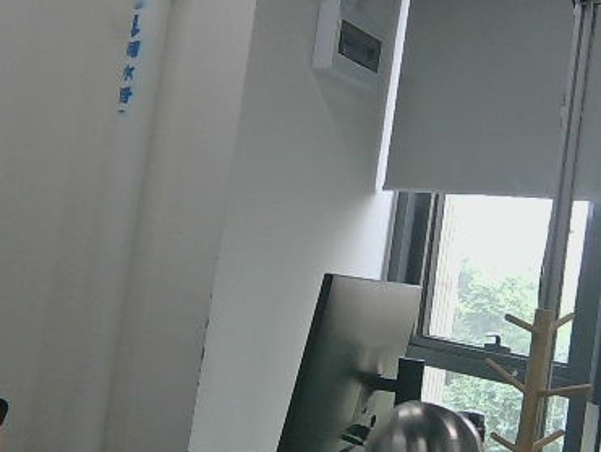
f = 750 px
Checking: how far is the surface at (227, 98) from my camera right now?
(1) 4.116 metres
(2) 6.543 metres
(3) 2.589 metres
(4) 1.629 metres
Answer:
(3)
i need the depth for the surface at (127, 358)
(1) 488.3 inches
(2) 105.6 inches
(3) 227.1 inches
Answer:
(2)
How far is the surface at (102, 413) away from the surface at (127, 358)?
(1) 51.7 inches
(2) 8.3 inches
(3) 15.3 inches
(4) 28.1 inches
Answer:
(2)
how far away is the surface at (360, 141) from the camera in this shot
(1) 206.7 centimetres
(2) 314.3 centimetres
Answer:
(2)
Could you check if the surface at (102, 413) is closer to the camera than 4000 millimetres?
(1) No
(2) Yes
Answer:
(2)
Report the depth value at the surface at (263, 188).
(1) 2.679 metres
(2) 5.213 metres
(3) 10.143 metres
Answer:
(1)
